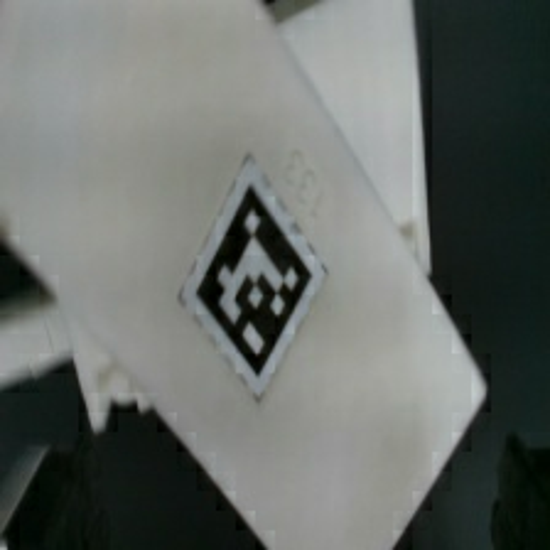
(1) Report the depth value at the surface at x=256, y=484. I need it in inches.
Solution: 3.9 in
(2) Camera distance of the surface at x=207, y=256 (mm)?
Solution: 88 mm
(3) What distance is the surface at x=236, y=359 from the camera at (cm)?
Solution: 9.3 cm
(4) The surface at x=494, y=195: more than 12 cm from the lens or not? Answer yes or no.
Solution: yes
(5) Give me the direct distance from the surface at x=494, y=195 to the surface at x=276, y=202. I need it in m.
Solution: 0.251 m
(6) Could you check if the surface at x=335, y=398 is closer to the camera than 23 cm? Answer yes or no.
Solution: yes
